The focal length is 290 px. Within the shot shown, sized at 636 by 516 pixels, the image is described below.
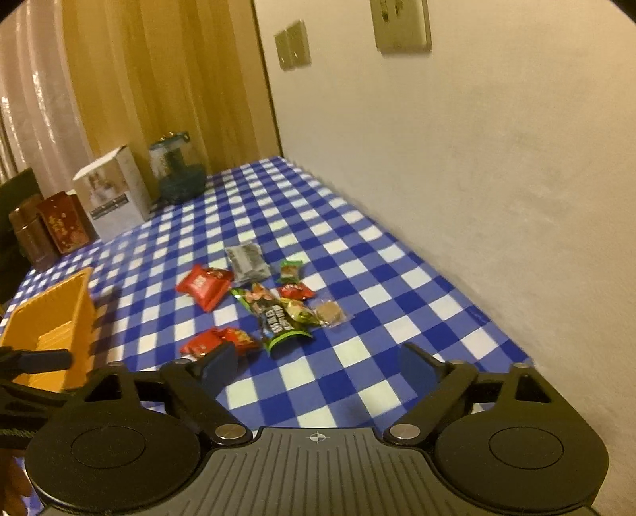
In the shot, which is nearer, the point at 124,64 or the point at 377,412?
the point at 377,412

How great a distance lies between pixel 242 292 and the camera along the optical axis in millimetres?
336

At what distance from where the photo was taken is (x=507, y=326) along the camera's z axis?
0.811 feet

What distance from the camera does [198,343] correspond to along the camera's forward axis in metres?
0.277

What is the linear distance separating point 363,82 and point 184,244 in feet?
1.287

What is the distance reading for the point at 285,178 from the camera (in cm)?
64.8

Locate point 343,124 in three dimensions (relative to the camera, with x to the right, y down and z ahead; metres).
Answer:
(0.042, -0.234, 0.416)

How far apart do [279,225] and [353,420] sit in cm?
34.4

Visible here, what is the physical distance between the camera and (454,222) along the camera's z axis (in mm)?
279

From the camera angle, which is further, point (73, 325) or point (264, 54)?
point (264, 54)

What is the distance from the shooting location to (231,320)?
0.328 meters

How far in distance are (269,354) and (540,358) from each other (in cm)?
26.2

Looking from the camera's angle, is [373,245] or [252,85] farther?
[252,85]

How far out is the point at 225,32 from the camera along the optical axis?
1.769 ft

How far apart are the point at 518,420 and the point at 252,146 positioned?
834mm

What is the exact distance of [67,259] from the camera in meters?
0.566

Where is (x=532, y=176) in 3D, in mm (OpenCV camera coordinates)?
(159, -73, 168)

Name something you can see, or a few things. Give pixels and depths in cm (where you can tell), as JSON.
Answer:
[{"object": "red packet", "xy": [205, 287], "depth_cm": 35.1}, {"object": "cream wall", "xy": [477, 179], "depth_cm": 22.5}, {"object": "white box", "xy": [113, 191], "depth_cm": 53.9}, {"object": "orange tray", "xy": [52, 322]}, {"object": "small green packet", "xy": [291, 271], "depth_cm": 36.2}, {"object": "grey packet", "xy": [247, 262], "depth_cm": 37.6}]
